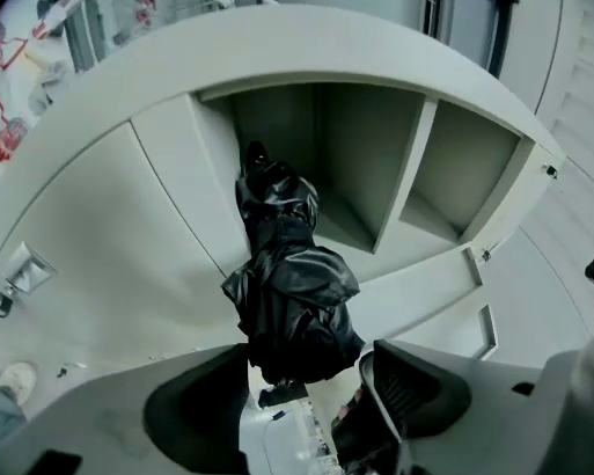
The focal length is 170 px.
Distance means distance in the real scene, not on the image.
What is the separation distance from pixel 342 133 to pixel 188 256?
1.145 feet

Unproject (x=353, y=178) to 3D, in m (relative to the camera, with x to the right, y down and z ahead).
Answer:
(0.109, -0.116, 0.326)

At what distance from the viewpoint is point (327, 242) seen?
1.087ft

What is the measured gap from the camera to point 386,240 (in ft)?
0.899

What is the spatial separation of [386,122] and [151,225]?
269 mm

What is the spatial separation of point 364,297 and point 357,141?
0.263 m

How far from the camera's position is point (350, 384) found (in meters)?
0.193

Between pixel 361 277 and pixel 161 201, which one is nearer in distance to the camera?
pixel 161 201

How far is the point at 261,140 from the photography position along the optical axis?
42.3cm

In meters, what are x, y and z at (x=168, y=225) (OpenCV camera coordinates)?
(-0.080, -0.009, 0.097)

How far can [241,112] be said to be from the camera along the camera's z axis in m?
0.365

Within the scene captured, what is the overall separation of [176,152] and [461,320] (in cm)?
43.5

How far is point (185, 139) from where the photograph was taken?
7.1cm

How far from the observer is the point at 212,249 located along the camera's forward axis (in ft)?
0.398

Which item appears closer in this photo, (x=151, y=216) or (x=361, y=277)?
(x=151, y=216)

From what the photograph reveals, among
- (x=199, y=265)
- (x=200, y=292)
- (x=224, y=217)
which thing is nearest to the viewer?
(x=224, y=217)

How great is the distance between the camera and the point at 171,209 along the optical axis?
91 millimetres
